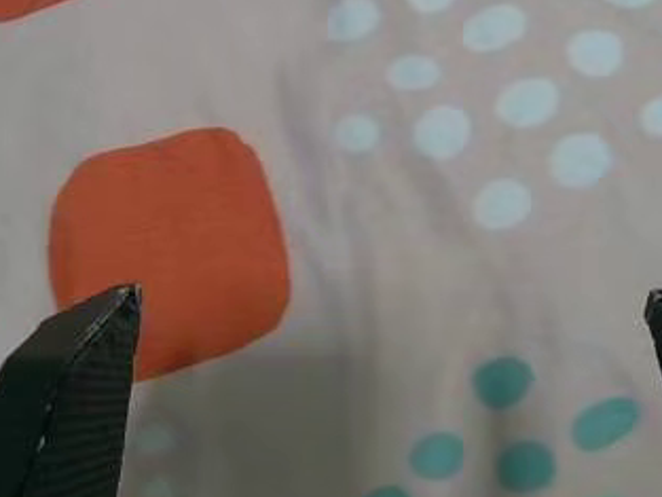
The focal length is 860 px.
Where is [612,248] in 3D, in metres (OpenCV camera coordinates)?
(0.067, 0.000, 0.203)

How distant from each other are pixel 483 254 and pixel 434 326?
0.067 ft

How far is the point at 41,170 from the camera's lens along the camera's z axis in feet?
0.67

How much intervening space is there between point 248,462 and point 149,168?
73 millimetres

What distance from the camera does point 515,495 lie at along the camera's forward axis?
0.702 feet

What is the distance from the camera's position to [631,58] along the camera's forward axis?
0.673ft

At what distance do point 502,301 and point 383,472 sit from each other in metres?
0.05

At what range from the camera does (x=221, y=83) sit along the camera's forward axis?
209mm

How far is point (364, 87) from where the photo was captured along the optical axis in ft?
0.68

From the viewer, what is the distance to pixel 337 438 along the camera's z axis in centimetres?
20.2

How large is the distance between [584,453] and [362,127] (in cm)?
9.7

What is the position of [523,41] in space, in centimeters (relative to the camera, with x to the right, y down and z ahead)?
(4.8, -5.2, 20.7)

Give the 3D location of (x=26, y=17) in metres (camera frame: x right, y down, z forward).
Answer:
(-0.080, -0.061, 0.220)

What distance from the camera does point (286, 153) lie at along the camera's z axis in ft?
0.67

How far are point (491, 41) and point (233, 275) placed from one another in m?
0.09

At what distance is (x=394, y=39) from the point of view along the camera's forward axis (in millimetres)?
210

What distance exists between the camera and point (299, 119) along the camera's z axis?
0.674ft

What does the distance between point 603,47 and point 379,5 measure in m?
0.06
